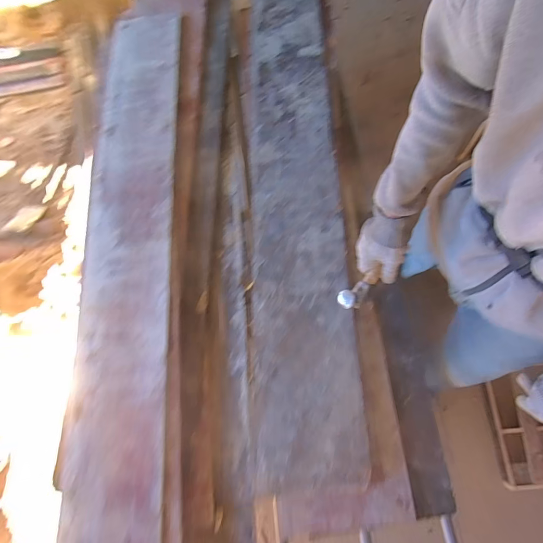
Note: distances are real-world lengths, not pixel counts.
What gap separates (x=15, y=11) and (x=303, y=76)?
6.148 feet

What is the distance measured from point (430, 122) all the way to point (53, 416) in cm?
174.7

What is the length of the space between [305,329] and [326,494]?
1.205 feet

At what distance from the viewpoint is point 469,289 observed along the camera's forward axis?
520 millimetres

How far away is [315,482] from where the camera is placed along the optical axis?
2.528 feet

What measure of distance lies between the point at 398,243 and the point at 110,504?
2.814 ft

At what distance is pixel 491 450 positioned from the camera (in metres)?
1.19

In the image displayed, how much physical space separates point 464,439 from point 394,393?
2.172 ft

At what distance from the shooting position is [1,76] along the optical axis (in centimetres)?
201.8

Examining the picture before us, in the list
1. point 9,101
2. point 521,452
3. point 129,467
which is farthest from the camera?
point 9,101

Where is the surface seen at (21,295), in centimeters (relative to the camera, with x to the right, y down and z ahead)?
(-107.4, 9.8, 156.5)

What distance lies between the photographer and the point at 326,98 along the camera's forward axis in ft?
3.64

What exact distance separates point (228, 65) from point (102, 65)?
19.22 inches

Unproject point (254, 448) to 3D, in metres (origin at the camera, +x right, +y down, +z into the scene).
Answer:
(-0.034, 0.412, 0.807)

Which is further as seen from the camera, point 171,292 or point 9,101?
point 9,101

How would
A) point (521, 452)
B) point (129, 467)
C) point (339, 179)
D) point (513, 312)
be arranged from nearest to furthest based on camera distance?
point (513, 312) < point (129, 467) < point (339, 179) < point (521, 452)

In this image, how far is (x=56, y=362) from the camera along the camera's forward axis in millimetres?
1559

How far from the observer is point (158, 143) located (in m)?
1.10

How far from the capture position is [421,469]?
0.77 metres

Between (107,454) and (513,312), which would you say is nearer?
(513,312)

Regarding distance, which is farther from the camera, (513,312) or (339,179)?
(339,179)

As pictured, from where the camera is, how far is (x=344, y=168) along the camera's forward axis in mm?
1001

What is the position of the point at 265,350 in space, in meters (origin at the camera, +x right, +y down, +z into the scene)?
(-0.011, 0.201, 0.871)
